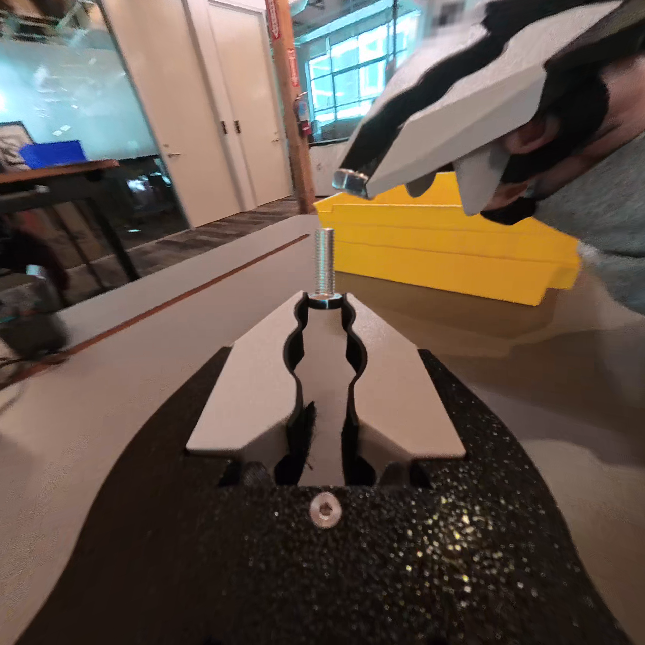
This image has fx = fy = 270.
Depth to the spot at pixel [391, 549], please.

45 mm

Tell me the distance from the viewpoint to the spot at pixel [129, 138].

3083 mm

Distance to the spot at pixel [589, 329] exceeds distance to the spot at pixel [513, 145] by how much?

132 mm

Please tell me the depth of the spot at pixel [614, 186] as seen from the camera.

149 mm

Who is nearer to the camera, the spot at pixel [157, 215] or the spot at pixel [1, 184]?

the spot at pixel [1, 184]

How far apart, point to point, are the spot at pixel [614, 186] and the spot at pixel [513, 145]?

86 mm

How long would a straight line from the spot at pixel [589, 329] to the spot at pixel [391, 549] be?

311 mm

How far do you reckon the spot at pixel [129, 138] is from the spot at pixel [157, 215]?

829 mm

